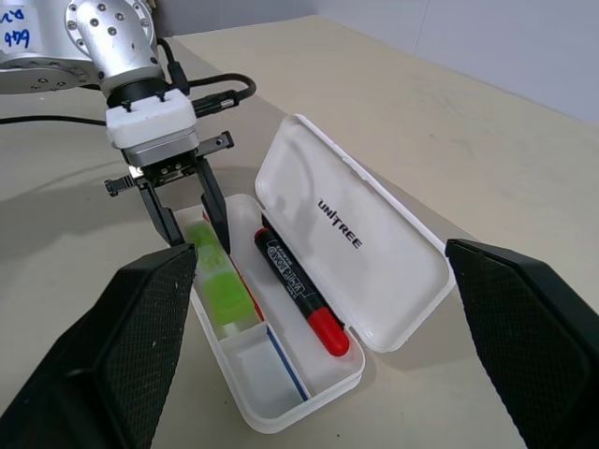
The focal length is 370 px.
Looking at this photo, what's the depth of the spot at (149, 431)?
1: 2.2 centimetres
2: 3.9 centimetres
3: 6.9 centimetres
3
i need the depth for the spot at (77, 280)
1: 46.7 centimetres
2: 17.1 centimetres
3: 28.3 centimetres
3
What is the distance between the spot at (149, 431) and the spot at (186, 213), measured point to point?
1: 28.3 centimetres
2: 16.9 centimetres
1
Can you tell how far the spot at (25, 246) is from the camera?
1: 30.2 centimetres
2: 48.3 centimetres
1
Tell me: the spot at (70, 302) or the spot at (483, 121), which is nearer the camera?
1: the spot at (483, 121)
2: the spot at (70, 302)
2
